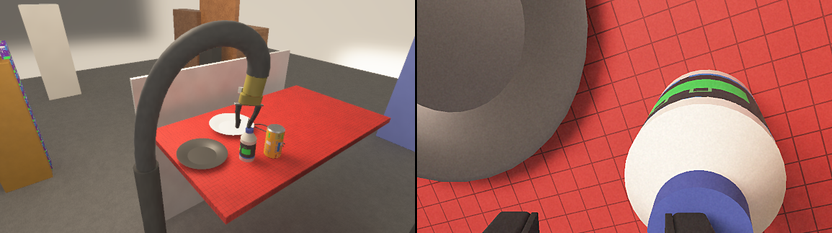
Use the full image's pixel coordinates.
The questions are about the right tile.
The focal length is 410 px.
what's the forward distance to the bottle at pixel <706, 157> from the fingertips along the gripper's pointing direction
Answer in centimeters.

The bottle at pixel <706, 157> is 2.3cm ahead.

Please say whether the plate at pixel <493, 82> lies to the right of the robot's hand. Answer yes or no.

no

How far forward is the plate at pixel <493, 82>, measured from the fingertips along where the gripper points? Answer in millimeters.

About 150mm along the axis.

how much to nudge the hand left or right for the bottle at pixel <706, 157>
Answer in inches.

About 1.3in to the right, I think.

